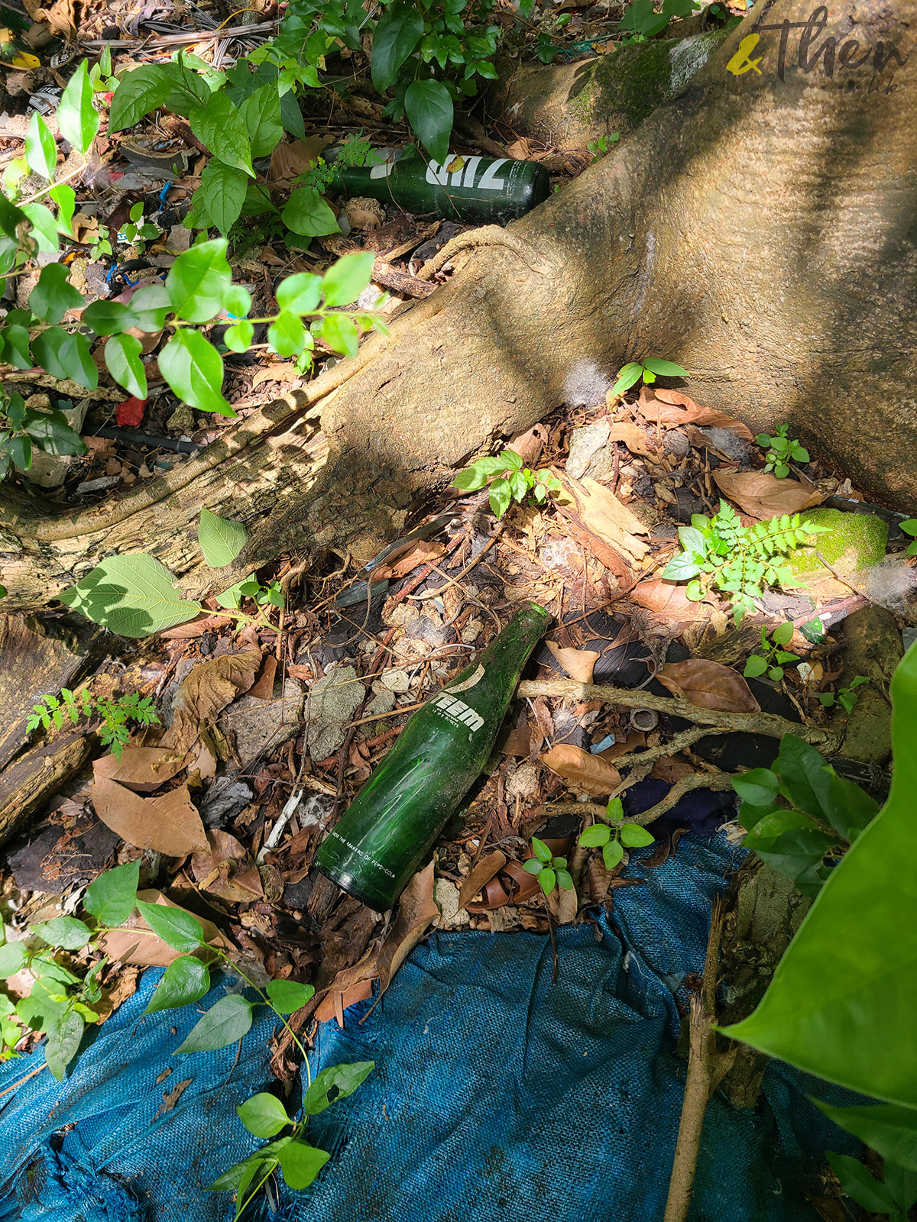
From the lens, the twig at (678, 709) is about 0.577 meters away.
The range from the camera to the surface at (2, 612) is 0.652 meters.
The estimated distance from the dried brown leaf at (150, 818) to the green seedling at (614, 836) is 0.369 meters.
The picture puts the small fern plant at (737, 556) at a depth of 0.630 meters.
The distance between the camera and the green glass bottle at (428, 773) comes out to 0.578 meters.
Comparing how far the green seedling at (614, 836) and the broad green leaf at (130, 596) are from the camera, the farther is the broad green leaf.
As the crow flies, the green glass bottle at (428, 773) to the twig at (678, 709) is 0.197 meters.
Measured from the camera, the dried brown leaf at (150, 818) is 0.614 meters away.
